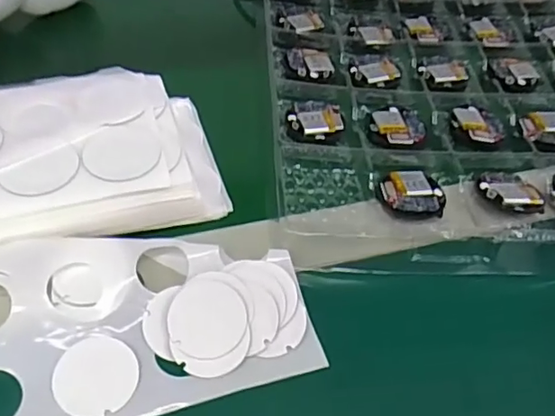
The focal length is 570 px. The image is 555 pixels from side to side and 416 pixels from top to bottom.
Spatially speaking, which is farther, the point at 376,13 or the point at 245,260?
the point at 376,13

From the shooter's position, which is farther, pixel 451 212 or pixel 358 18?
pixel 358 18

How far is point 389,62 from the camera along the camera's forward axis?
0.461 meters

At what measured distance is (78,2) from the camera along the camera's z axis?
1.618 feet

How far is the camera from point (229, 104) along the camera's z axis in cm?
46.4

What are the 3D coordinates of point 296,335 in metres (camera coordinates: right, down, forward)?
(0.010, 0.067, 0.300)

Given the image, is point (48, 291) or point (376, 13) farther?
point (376, 13)

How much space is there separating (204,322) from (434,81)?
0.907 ft

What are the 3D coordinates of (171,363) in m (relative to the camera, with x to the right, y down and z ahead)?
(-0.053, 0.079, 0.285)

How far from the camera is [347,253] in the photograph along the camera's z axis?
33.4 cm

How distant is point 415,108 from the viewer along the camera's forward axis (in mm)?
427

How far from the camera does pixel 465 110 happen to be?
0.427m

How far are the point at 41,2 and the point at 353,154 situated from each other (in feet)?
0.950

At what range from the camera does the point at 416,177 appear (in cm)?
37.1

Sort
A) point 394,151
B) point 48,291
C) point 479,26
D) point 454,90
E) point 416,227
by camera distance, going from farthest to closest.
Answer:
1. point 479,26
2. point 454,90
3. point 394,151
4. point 416,227
5. point 48,291

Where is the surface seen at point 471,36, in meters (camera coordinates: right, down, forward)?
(0.170, -0.150, 0.501)

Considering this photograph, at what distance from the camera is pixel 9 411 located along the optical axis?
26.5cm

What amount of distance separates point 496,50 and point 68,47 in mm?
378

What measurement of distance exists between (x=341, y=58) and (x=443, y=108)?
0.092 metres

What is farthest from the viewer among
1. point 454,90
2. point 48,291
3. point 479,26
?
point 479,26

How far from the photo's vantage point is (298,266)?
1.068 ft

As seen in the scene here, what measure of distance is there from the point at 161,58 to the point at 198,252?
0.300 metres

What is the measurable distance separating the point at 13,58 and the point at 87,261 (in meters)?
0.254
